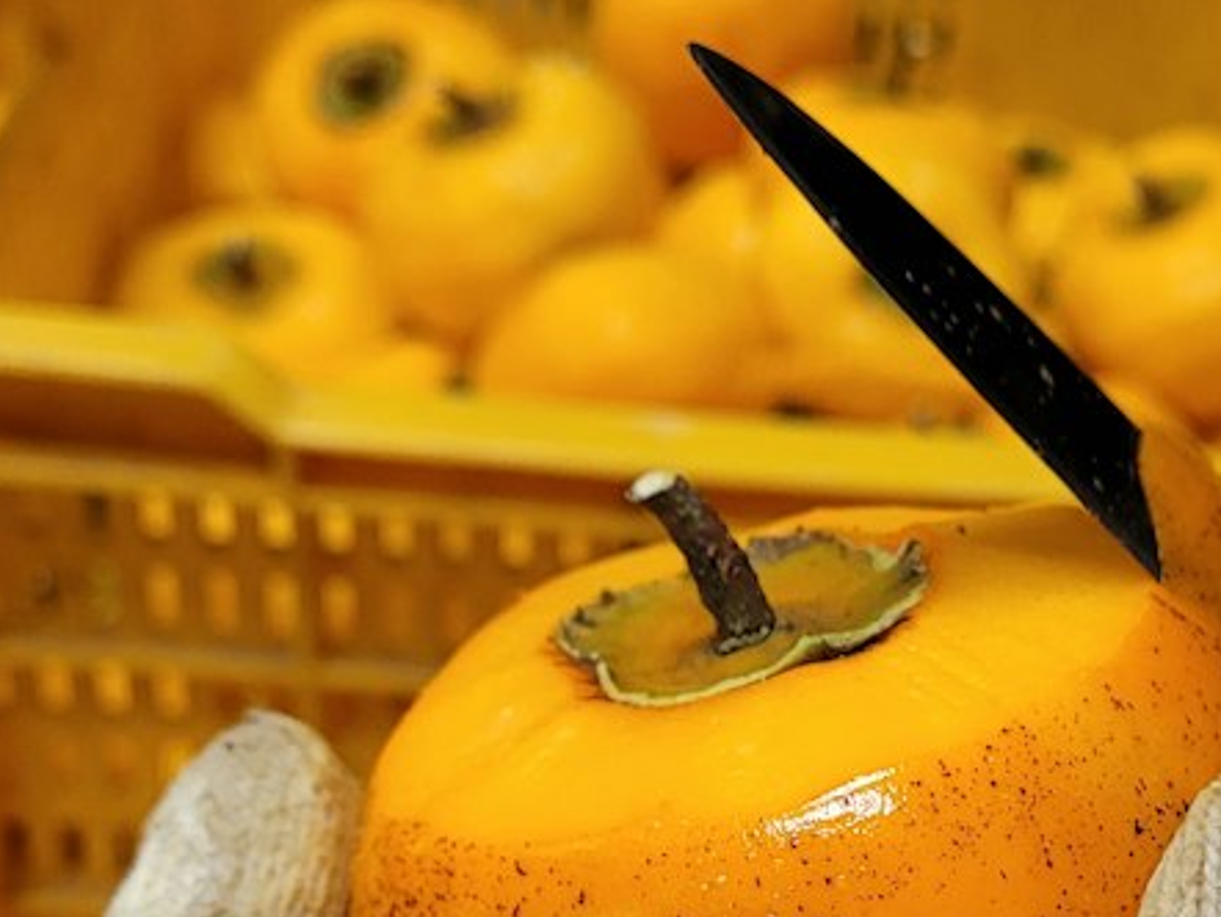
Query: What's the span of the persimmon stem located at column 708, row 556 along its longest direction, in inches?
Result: 0.7 inches.
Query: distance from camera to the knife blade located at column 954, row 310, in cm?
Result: 31.7 centimetres.
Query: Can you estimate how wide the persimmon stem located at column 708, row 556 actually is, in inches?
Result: 0.2 inches.
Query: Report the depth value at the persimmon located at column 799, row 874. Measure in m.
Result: 0.312 metres.
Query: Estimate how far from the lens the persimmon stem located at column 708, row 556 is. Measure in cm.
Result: 32.7 centimetres.
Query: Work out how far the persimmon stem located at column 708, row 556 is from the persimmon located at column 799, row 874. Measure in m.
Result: 0.033 metres.
